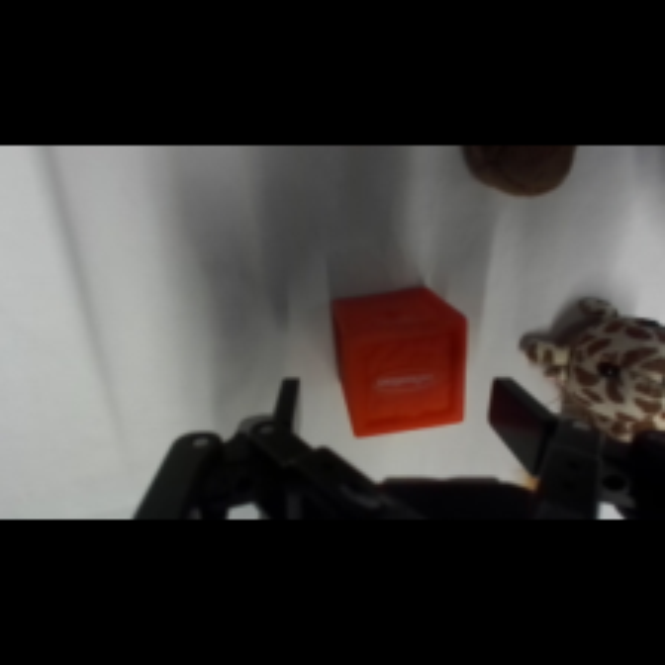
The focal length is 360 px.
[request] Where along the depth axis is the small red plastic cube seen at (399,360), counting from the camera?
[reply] 0.158 meters
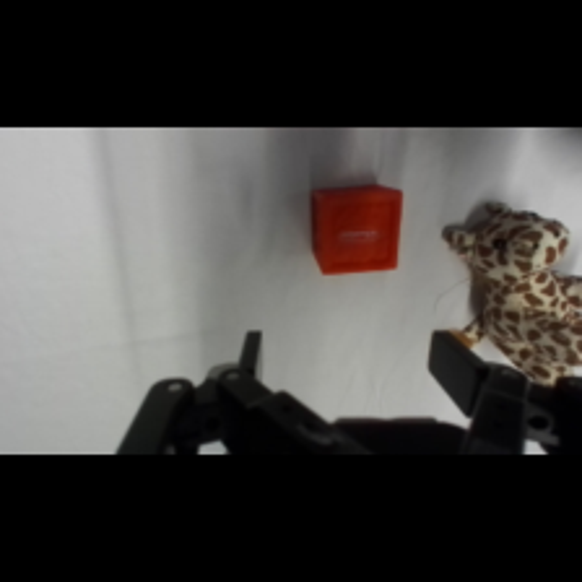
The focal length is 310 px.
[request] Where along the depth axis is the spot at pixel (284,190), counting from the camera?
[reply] 0.253 meters
